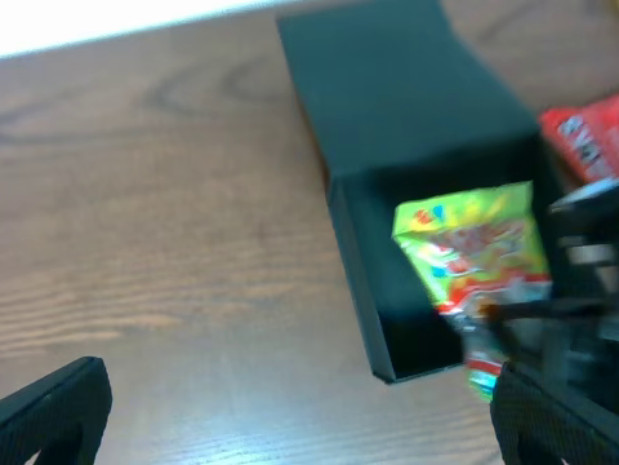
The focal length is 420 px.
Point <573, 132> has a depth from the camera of 450 millimeters.
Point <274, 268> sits 433 millimeters from the camera.
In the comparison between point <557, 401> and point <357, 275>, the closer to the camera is point <557, 401>.
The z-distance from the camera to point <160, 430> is 395 millimeters.
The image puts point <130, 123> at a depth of 468 millimeters.
